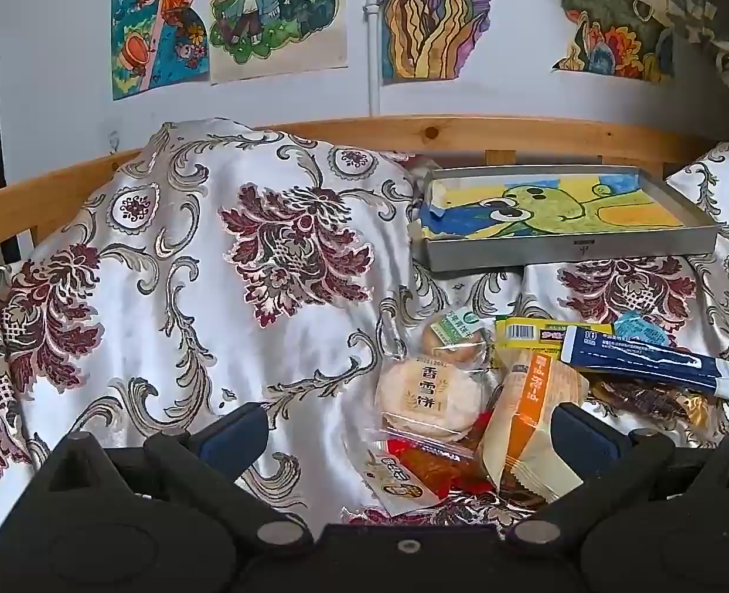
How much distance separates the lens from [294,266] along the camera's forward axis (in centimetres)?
39.7

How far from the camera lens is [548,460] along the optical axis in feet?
0.691

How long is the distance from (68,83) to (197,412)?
89.3 cm

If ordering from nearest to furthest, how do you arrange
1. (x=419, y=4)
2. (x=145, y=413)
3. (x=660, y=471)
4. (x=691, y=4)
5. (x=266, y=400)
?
(x=660, y=471)
(x=145, y=413)
(x=266, y=400)
(x=691, y=4)
(x=419, y=4)

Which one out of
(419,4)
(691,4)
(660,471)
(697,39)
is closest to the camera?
(660,471)

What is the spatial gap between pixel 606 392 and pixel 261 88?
0.690m

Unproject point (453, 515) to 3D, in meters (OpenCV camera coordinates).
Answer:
(0.046, 0.119, 0.213)

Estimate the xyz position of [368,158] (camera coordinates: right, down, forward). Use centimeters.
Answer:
(0.4, -17.7, 54.5)

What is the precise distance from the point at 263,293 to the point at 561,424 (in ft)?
0.991

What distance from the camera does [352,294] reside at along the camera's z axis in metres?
0.412

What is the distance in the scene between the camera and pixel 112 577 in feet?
0.145

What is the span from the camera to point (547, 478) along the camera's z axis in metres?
0.212

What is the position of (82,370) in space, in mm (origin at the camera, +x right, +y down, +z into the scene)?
(-203, 51, 264)

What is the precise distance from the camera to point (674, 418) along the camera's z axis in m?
0.249

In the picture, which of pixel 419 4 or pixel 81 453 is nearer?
pixel 81 453

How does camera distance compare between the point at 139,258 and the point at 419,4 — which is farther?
the point at 419,4

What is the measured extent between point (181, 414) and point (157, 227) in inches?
8.11

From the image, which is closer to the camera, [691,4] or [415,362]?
[415,362]

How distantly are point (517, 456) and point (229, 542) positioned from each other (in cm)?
19.3

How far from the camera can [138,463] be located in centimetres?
8.5

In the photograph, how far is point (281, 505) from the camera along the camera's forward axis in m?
0.239

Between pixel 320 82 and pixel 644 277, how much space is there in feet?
1.882

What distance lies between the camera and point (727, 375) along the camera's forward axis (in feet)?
0.842
